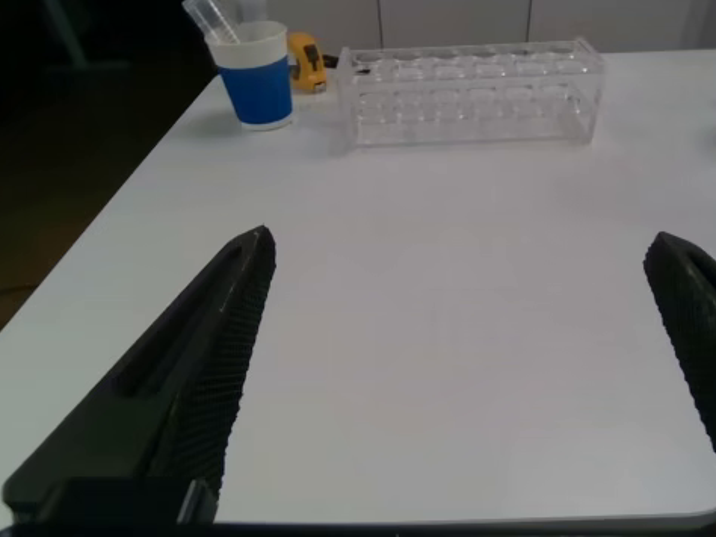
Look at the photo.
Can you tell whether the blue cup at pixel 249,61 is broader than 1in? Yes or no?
yes
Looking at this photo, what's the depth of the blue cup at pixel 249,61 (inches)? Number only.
18.2
